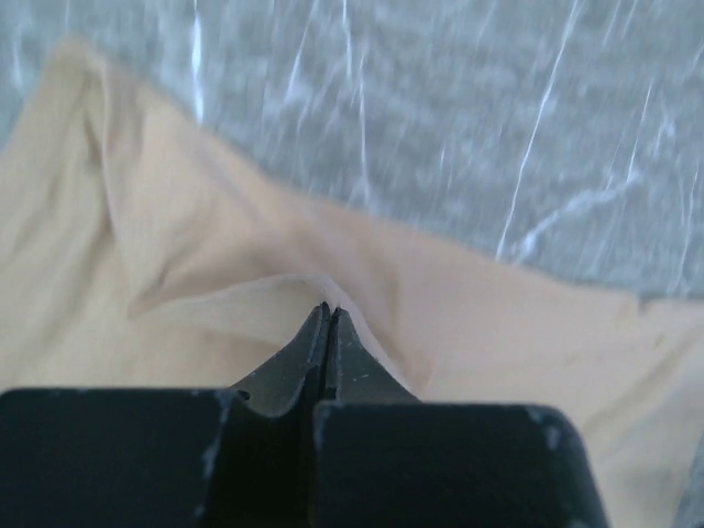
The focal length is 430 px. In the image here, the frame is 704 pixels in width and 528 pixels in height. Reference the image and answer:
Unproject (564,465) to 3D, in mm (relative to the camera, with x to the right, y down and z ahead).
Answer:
(15, 14, 30)

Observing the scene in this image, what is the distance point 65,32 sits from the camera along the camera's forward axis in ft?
0.764

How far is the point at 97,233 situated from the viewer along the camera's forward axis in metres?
0.243

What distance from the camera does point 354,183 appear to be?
29.8 cm

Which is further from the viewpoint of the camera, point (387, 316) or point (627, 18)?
point (627, 18)

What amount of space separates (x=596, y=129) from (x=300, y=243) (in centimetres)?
28.8

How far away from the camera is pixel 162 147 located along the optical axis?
9.96 inches

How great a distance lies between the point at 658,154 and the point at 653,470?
0.314 m

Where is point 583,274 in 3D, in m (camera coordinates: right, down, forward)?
(0.207, 0.007, 0.380)

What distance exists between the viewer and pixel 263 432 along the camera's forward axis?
4.5cm

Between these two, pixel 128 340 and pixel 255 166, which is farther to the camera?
pixel 255 166

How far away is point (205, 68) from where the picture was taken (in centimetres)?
25.9

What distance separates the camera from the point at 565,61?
14.23 inches

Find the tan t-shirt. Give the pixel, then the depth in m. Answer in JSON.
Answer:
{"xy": [220, 219], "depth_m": 0.264}

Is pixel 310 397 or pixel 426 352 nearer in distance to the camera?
pixel 310 397

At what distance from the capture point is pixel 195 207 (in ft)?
0.853

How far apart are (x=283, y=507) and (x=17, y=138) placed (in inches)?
10.11

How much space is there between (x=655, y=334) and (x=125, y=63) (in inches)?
19.64
